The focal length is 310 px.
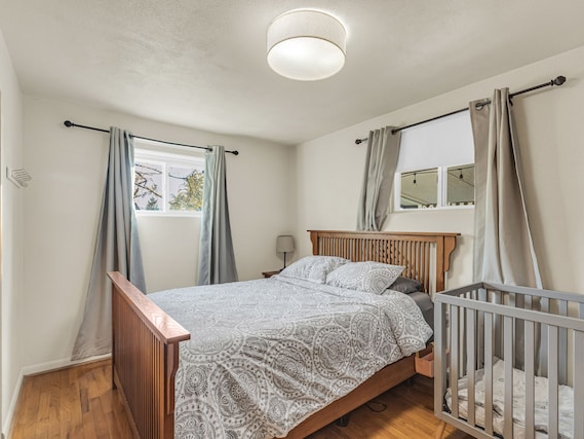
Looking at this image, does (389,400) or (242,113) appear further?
(242,113)

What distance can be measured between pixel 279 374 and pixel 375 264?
145cm

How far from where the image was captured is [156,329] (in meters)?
1.28

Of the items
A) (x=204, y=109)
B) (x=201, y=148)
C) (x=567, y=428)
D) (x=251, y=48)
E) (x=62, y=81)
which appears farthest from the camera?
(x=201, y=148)

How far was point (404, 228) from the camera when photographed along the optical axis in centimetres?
301

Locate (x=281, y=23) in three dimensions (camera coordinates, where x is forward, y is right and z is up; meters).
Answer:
(1.63, -0.05, 1.03)

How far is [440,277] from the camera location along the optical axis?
8.63 feet

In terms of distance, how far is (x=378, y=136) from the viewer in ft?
10.4

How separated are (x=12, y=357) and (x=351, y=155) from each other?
347 centimetres

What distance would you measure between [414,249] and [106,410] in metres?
2.73

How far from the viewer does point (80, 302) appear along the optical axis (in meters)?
2.98

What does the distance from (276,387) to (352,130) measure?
2.82 meters

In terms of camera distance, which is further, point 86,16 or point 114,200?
point 114,200

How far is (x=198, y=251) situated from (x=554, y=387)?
3.26 metres

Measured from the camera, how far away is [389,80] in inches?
95.7

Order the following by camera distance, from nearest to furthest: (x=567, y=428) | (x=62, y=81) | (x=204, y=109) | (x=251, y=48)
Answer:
(x=567, y=428), (x=251, y=48), (x=62, y=81), (x=204, y=109)

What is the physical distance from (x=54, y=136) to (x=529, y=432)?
4.01 meters

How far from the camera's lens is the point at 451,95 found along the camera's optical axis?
264cm

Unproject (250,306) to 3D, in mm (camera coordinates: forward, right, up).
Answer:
(2244, -294, -628)

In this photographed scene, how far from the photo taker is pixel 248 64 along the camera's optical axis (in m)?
2.18

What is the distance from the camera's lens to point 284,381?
1.65 metres

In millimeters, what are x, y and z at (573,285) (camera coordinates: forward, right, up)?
(1990, 1831, -427)

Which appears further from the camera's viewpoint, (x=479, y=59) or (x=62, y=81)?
(x=62, y=81)
